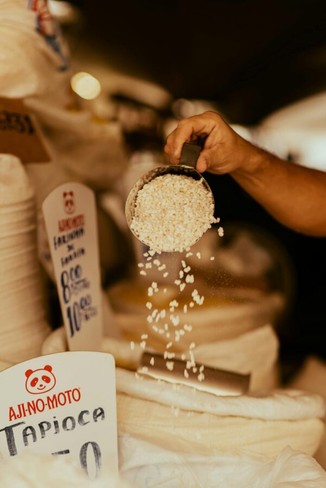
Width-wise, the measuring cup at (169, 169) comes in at 11.2 centimeters.
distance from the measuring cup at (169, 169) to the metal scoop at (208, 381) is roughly 30.9 centimeters
